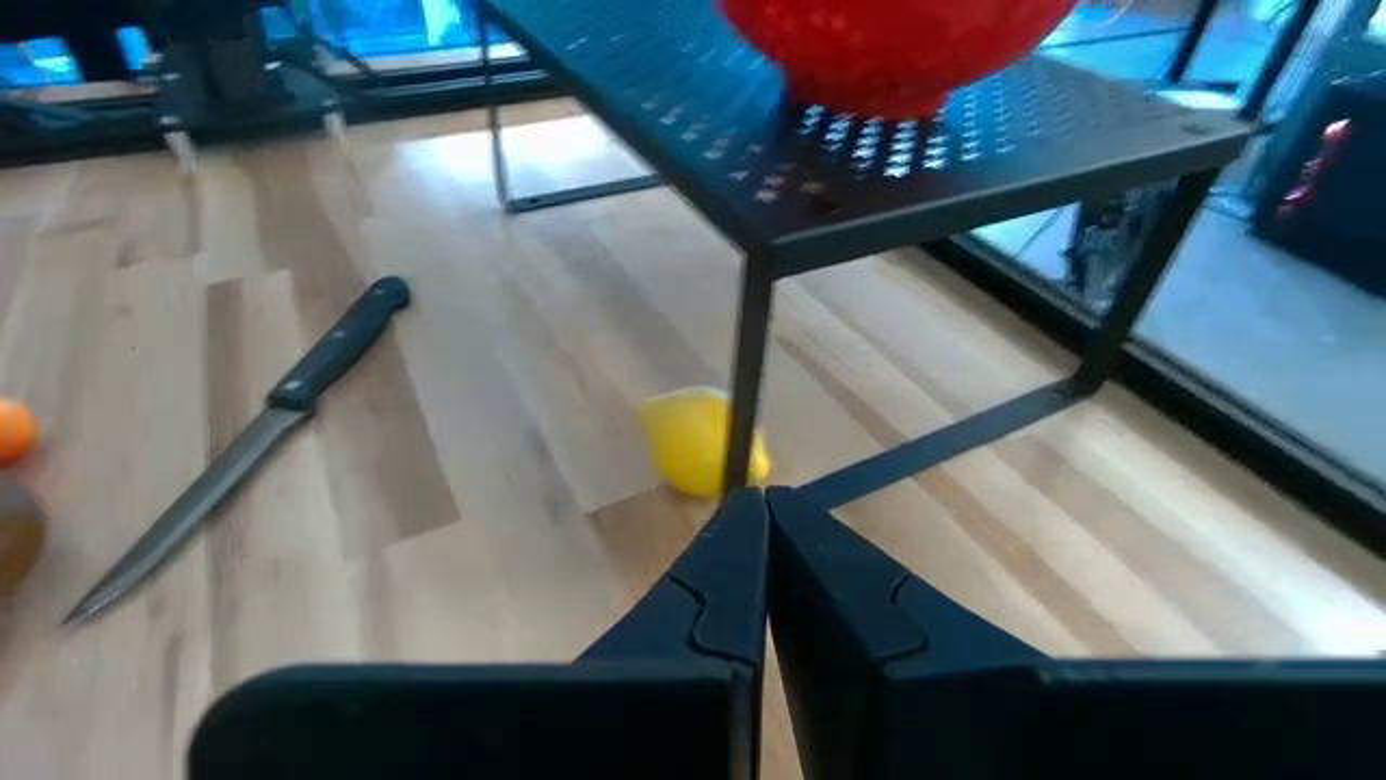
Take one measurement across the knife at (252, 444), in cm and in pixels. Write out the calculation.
Real span ≈ 20.0 cm
Edges: (100, 612), (402, 280)
Span in pixels = √((402 - 100)² + (612 - 280)²) = 449 px
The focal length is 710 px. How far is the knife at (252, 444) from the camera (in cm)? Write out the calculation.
Distance = focal length × real span / span in pixels = 710 × 20.0 / 449 = 31.6 cm
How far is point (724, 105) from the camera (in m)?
0.258
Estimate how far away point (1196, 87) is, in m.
3.011
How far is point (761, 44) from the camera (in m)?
0.233
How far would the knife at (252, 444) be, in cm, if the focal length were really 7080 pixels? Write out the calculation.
Distance = focal length × real span / span in pixels = 7080 × 20.0 / 449 = 315.4 cm
